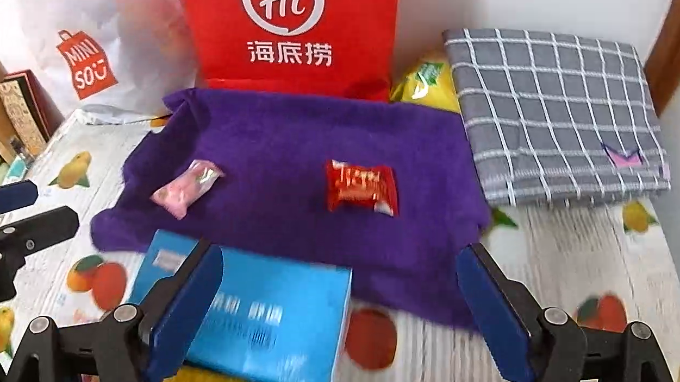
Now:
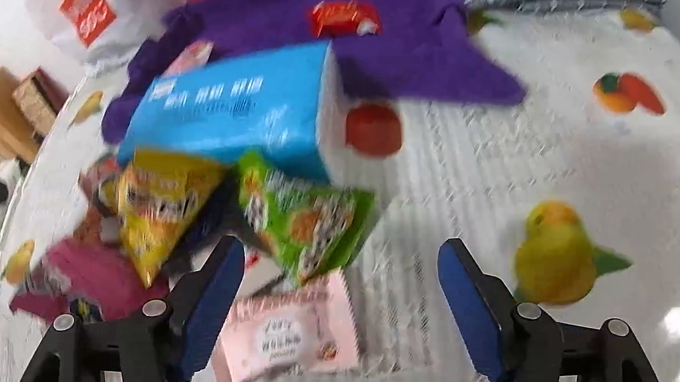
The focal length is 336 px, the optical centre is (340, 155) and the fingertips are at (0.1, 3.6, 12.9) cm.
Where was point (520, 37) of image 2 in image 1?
[526, 242]
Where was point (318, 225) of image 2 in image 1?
out of view
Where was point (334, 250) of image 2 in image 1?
out of view
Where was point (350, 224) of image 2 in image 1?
out of view
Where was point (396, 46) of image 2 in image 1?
[409, 241]
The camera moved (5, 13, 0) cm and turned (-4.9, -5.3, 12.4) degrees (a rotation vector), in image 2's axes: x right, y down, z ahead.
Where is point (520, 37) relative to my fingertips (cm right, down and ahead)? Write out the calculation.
Match in image 1: (526, 242)
Lens distortion: too large to triangulate
Estimated depth ~ 26.6 cm
Right of the camera ~ 16.7 cm
Down from the camera ~ -11.0 cm
Offset = (right, down, depth) - fingertips = (16.7, -11.0, 26.6) - (0.1, 3.6, 12.9) = (16.6, -14.6, 13.7) cm
Between the fingers? no
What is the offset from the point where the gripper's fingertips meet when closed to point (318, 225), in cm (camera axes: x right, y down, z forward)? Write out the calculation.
Match in image 1: out of view, so can't triangulate
Estimated depth ~ 16.0 cm
Right of the camera = (x - centre x) * depth / focal length = (318 - 340) * 16.0 / 336 = -1.0 cm
Down from the camera = (y - centre y) * depth / focal length = (225 - 155) * 16.0 / 336 = 3.3 cm
Offset = (right, down, depth) - fingertips = (-1.0, 3.3, 16.0) - (0.1, 3.6, 12.9) = (-1.1, -0.3, 3.1) cm
Between the fingers? no
